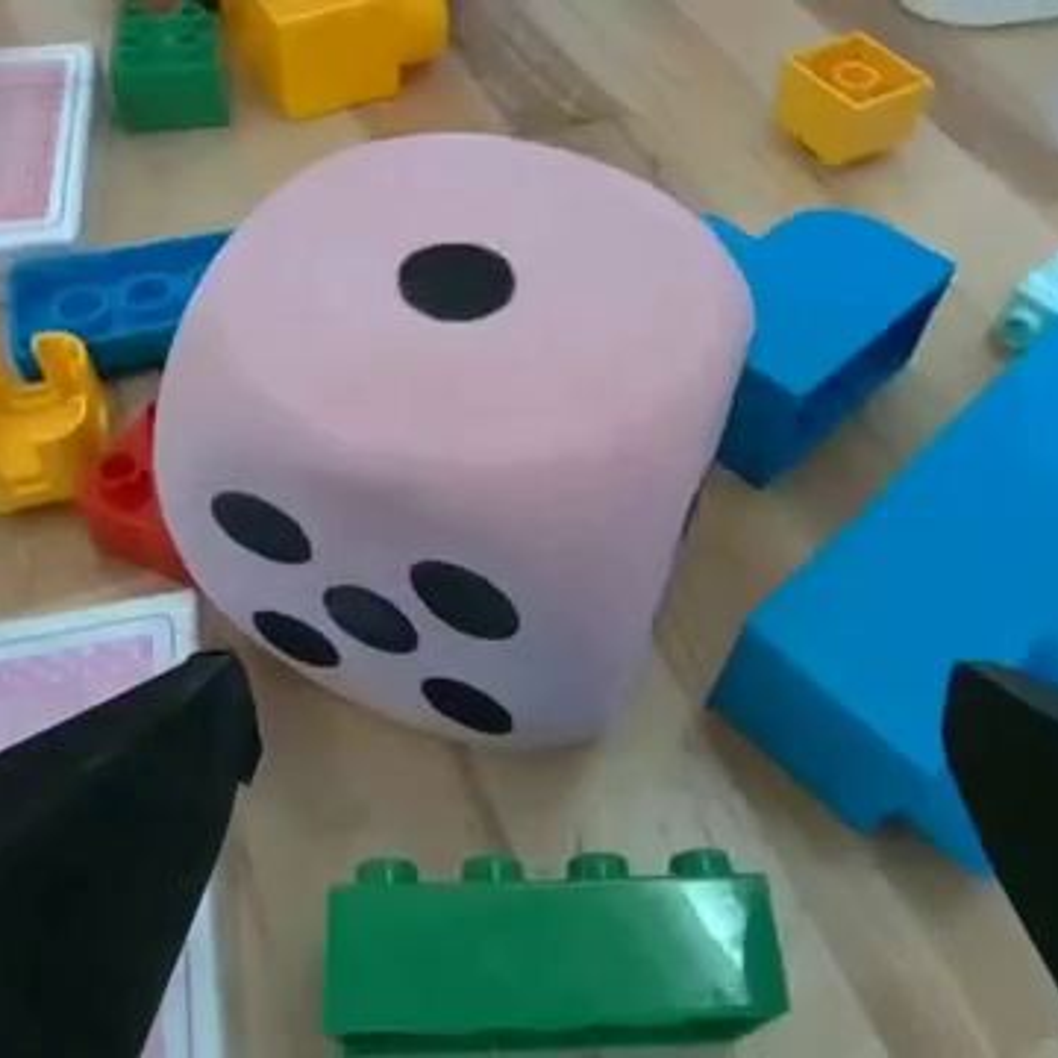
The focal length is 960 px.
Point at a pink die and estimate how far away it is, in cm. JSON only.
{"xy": [439, 468], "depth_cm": 12.4}
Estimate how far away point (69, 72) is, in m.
0.273
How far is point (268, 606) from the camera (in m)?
0.162
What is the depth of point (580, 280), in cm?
14.1
